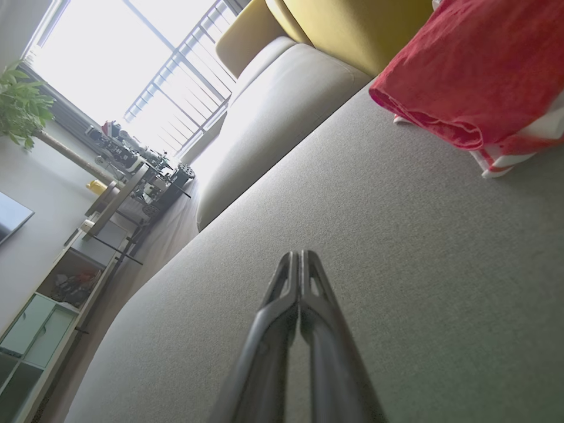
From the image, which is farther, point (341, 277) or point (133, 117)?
point (133, 117)

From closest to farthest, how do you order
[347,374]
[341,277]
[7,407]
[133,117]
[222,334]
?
[347,374] → [341,277] → [222,334] → [7,407] → [133,117]

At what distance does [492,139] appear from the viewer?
168mm

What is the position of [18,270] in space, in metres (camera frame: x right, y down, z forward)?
(-2.180, 0.489, 2.414)

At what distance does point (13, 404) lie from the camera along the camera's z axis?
1806 millimetres

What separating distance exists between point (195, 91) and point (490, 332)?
3884 mm

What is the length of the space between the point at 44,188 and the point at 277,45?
2753 millimetres

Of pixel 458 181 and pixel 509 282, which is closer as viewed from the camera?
pixel 509 282

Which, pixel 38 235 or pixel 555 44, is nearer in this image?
pixel 555 44

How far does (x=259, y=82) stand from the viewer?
3.915 feet

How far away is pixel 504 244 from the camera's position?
0.152 metres

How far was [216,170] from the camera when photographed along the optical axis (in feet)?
2.743

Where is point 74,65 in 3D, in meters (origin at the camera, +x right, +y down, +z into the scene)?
(-2.372, -1.670, 3.316)

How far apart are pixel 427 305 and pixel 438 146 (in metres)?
0.125

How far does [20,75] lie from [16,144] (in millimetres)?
875

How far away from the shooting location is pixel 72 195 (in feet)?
10.148

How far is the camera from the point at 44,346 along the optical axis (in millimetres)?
1966

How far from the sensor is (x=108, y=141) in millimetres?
2811

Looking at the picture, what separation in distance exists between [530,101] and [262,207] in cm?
28.6

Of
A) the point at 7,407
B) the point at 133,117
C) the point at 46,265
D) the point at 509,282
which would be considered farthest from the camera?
the point at 133,117

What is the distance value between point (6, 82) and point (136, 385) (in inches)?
160.06

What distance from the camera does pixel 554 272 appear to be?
0.432ft

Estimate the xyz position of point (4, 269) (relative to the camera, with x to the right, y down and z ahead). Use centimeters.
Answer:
(-224.9, 46.9, 235.7)
